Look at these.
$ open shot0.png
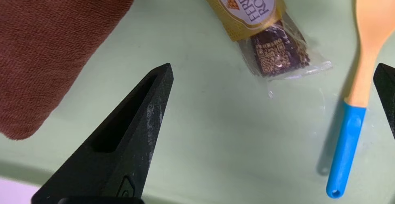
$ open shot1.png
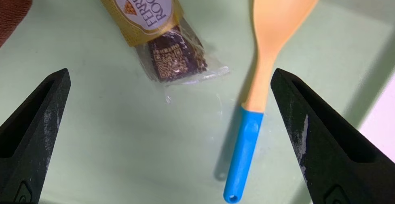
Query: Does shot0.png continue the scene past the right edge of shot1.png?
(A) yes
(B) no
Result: B
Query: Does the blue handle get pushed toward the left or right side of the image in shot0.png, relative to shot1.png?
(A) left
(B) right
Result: B
